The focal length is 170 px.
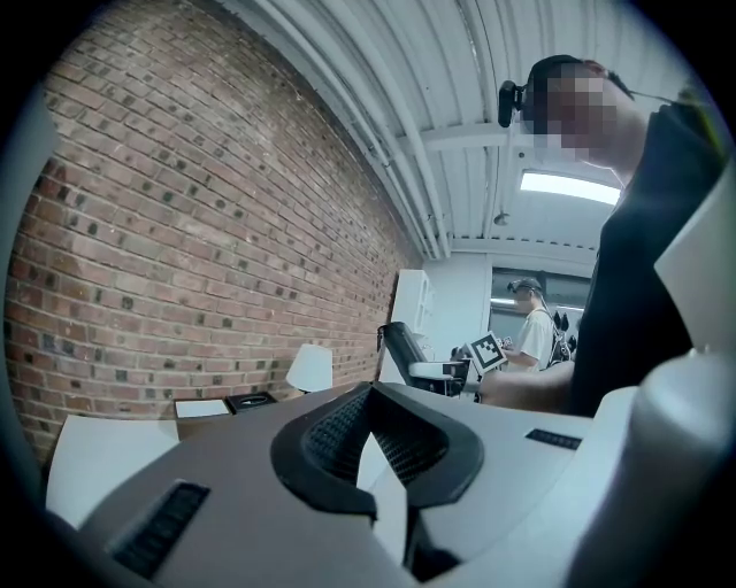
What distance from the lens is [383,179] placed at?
153.1cm

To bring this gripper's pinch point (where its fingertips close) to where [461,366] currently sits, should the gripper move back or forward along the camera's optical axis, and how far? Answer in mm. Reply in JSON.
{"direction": "forward", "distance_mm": 174}

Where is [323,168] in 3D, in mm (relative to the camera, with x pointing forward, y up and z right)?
(901, 765, -269)

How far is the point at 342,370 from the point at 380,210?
143.6cm

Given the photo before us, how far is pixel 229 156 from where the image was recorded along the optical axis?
1.537 feet

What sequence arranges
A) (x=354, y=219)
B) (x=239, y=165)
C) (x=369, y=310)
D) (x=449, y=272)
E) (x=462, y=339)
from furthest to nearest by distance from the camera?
(x=449, y=272) → (x=462, y=339) → (x=369, y=310) → (x=354, y=219) → (x=239, y=165)

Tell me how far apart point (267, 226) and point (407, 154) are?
4.904ft

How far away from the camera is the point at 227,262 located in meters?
0.55

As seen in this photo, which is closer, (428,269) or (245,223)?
(245,223)

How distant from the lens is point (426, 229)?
6.749 feet

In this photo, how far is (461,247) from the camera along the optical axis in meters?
2.73

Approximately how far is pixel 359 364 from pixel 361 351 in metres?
0.12

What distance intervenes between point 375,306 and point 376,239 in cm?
61.3

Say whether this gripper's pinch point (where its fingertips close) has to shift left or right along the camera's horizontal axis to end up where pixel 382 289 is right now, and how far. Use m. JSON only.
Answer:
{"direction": "right", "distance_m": 0.132}

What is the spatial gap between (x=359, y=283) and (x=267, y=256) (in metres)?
0.75

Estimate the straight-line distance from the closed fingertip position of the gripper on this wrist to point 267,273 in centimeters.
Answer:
77.0

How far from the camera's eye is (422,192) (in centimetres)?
180.4

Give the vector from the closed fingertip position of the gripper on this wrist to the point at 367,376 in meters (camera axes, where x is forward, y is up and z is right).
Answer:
(1.499, -0.756, -0.016)

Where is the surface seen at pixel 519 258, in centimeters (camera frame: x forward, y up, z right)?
(235.8, 59.3, 254.2)

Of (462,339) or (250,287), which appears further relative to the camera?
(462,339)

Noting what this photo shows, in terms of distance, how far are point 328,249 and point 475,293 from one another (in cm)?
242.8

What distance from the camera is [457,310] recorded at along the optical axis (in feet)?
8.20

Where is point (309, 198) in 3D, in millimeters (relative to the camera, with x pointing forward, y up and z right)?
(857, 529, -320)

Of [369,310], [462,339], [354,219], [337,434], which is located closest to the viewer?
[337,434]

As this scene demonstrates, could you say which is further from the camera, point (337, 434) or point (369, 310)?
point (369, 310)

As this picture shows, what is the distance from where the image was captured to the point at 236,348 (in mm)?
601

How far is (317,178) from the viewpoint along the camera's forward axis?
88.1cm
